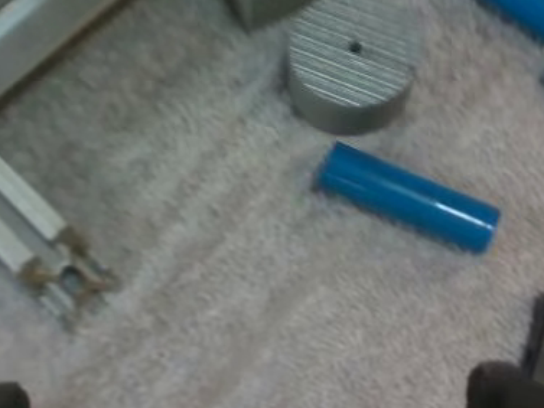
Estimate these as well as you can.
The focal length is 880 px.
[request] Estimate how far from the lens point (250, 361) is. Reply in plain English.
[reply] The z-distance from the camera to point (250, 361) is 31.4 cm.
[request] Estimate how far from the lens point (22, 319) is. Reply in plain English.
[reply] The z-distance from the camera to point (22, 319) is 31.8 cm.
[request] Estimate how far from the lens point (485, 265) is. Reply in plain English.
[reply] The z-distance from the camera to point (485, 265) is 32.7 cm.
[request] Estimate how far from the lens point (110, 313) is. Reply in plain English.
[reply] The z-distance from the camera to point (110, 313) is 31.9 cm.
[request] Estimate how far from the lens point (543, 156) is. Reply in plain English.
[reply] The z-distance from the camera to point (543, 156) is 34.1 cm.
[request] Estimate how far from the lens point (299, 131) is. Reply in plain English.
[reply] The z-distance from the camera to point (299, 131) is 34.4 cm.
